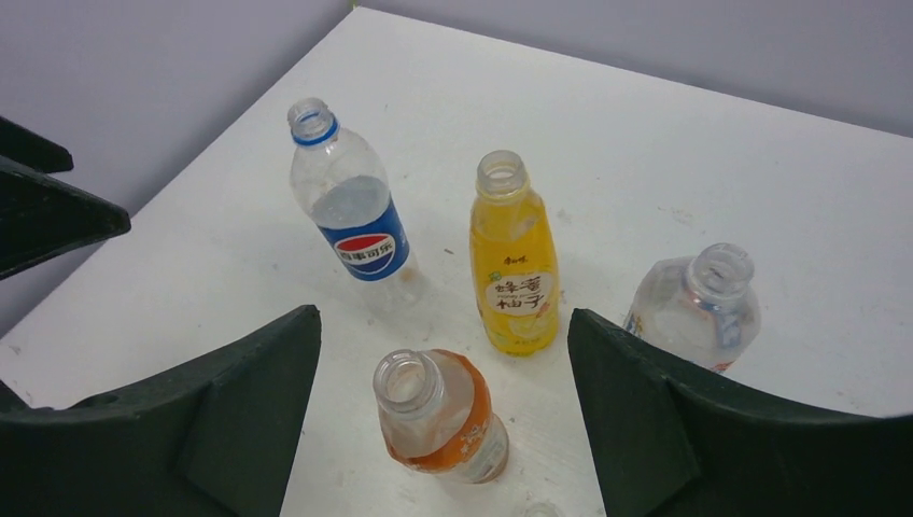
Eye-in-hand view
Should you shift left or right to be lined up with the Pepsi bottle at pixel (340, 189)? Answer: left
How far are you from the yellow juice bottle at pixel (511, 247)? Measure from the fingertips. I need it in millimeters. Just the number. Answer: 156
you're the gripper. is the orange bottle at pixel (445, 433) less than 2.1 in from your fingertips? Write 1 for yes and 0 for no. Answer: 0
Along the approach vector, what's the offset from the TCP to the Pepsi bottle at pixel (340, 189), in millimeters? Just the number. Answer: 163
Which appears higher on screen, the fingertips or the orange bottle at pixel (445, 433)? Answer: the fingertips
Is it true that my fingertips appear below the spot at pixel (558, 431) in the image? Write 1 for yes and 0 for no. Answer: 0
